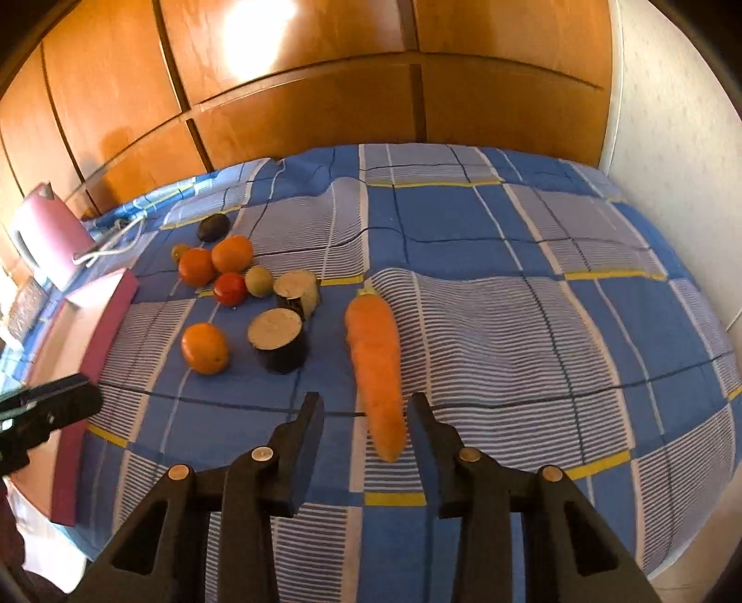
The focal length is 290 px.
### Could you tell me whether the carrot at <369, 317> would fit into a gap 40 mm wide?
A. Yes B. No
A.

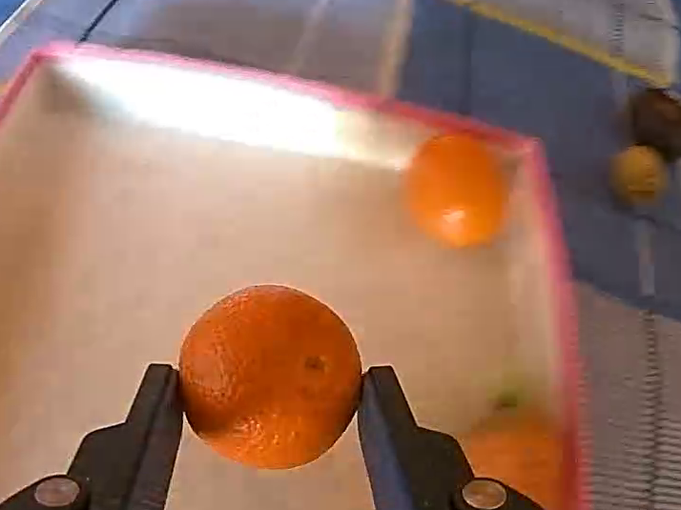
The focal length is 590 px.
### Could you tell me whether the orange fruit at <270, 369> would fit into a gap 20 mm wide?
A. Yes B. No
B.

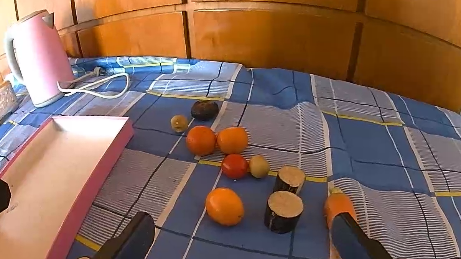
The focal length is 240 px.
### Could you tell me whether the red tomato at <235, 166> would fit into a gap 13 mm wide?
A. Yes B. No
B.

